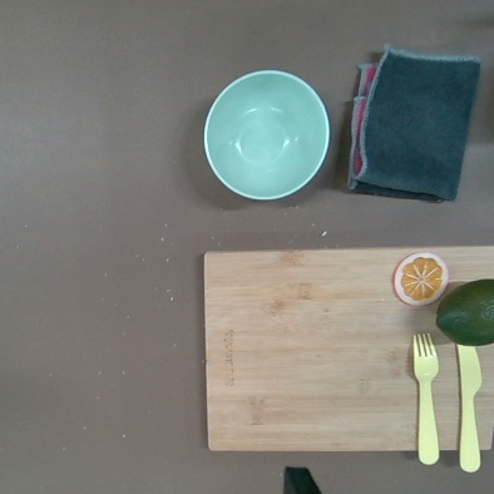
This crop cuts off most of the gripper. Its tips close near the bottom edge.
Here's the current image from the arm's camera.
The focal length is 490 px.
Q: How big is the sideways gap from the hand to the cutting board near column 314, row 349, and which way (centimetres)?
A: 16.9 cm right
Q: What's the approach distance from the fingertips to the cutting board (centimetres)?
A: 38.0 cm
